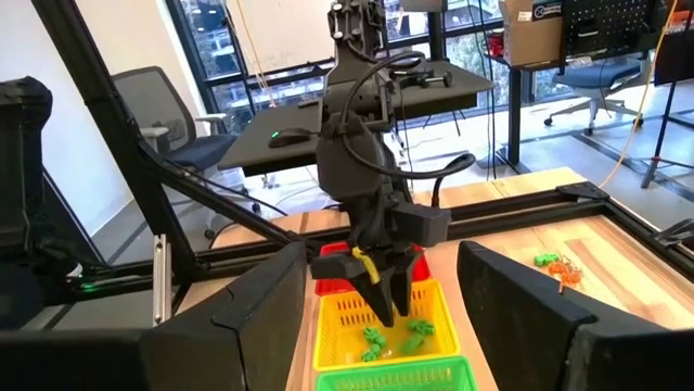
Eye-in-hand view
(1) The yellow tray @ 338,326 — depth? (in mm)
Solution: 461 mm.
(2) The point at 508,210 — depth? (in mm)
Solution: 632 mm.
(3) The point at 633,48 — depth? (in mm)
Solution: 1877 mm.
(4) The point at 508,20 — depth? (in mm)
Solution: 2014 mm.
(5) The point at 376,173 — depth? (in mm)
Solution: 311 mm.
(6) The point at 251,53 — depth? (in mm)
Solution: 2920 mm.
